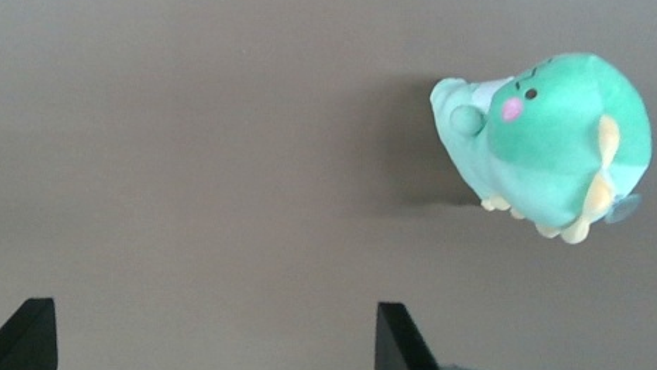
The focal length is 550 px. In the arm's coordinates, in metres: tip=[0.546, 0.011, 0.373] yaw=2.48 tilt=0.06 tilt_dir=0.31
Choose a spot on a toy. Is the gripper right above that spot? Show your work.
Toy: pixel (547, 140)
Spot straight below the gripper: (256, 111)
Gap right in the picture: about 0.200 m
Gap up in the picture: about 0.006 m (measured in the arm's xy plane; from this camera angle, the point appears below the landing spot)
Picture right, in the arm's axes = (cos(yaw), sin(yaw)) = (cos(2.48), sin(2.48)) = (-0.789, 0.614)
Picture up, in the arm's axes = (-sin(yaw), cos(yaw)) = (-0.614, -0.789)
Move = gap right * picture right + gap up * picture up = 0.200 * (-0.789, 0.614) + 0.006 * (-0.614, -0.789) = (-0.161, 0.118) m
Goal = tip + move = (0.546, 0.011) + (-0.161, 0.118) = (0.385, 0.129) m
Length of the move = sqrt((-0.161)^2 + 0.118^2) = 0.200 m
Lined up (within 0.02 m)? 0.200 >= 0.02, so no
